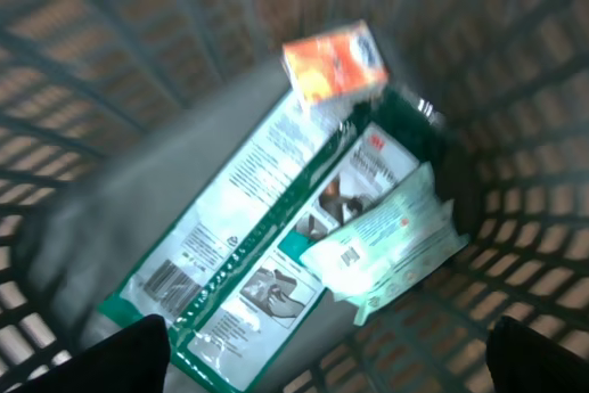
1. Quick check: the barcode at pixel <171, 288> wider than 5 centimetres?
No.
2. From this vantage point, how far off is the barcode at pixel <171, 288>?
~0.289 metres.
